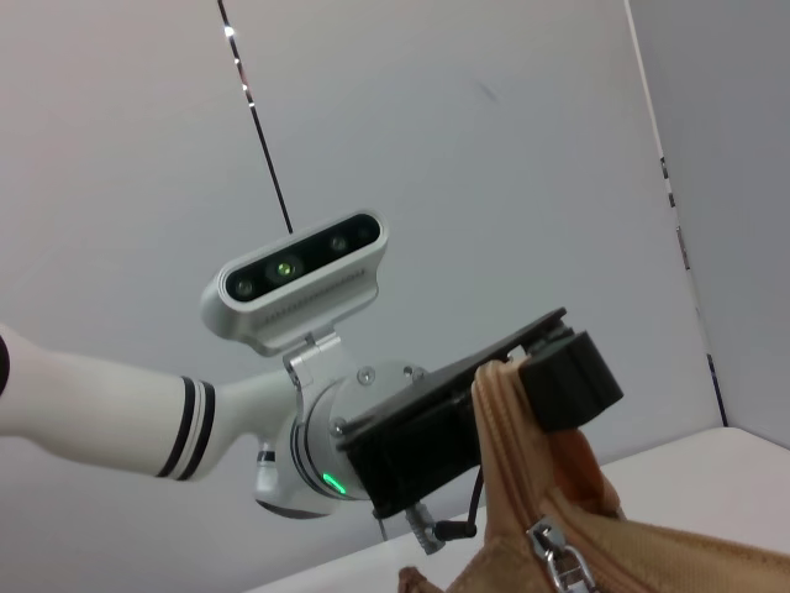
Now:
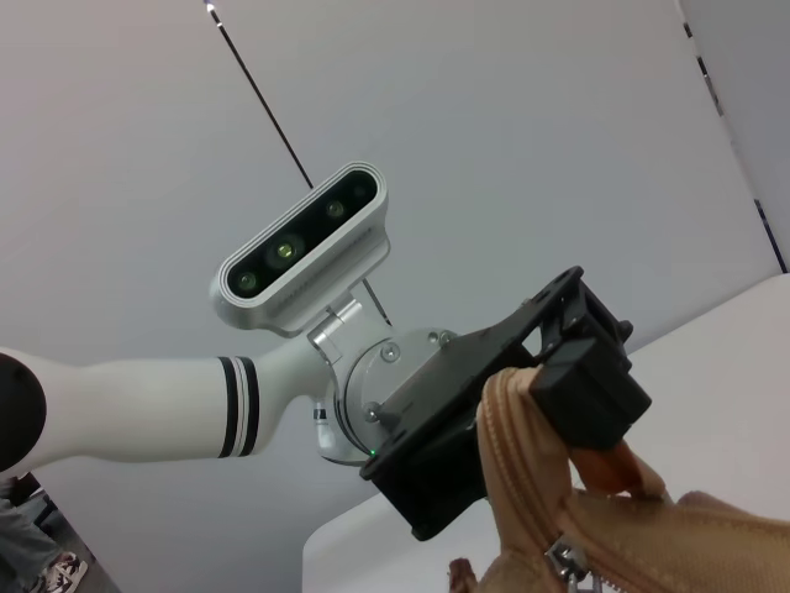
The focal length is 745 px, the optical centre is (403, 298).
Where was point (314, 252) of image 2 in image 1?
[311, 275]
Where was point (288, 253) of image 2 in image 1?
[286, 272]
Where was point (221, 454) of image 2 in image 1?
[160, 472]
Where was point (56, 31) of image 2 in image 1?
[90, 58]
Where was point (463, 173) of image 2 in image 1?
[442, 270]
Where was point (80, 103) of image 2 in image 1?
[96, 128]
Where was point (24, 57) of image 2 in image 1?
[53, 74]
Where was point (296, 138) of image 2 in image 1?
[293, 205]
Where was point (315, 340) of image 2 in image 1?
[291, 361]
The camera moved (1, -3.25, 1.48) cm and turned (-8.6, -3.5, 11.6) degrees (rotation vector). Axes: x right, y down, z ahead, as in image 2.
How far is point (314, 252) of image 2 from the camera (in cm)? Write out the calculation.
Match in image 1: (311, 275)
Lens distortion: small
Corrected for the turn = (311, 275) rotated by (8.6, 3.5, -11.6) degrees = (342, 178)
Parallax in y = 178 - 252 = -74 px
Pixels from centre = 178 - 298 = -120 px
Depth = (focal length * move down - pixels from centre * move ahead) / parallax = (745 * (-3.25) - (-120) * 1.48) / (-74) = (-2421.25 - (-177.6)) / (-74) = -2243.65 / (-74) = 30.3 cm
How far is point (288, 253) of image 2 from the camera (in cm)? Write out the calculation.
Match in image 1: (286, 272)
Lens distortion: small
Corrected for the turn = (286, 272) rotated by (8.6, 3.5, -11.6) degrees = (316, 180)
Parallax in y = 180 - 253 = -73 px
Pixels from centre = 180 - 298 = -118 px
Depth = (focal length * move down - pixels from centre * move ahead) / parallax = (745 * (-3.25) - (-118) * 1.48) / (-73) = (-2421.25 - (-174.64)) / (-73) = -2246.61 / (-73) = 30.8 cm
